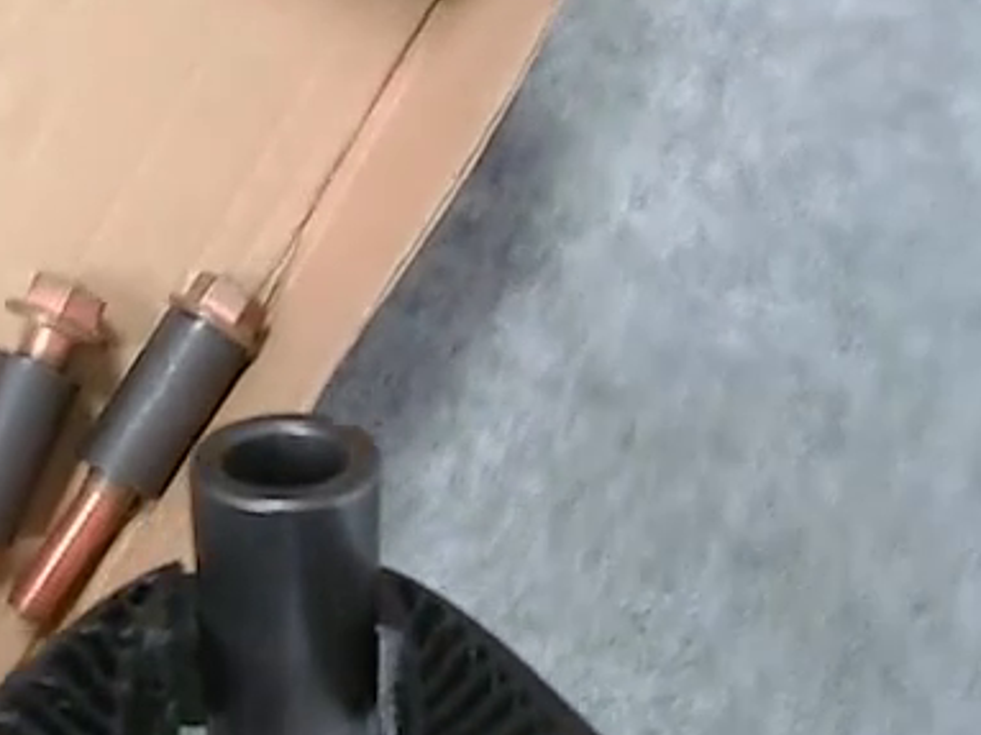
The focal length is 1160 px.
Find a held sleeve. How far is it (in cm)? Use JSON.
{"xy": [288, 595], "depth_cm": 11.9}
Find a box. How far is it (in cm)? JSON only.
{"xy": [400, 134], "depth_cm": 22.2}
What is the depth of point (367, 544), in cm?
12.3
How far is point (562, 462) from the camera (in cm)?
25.8
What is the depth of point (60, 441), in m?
0.22
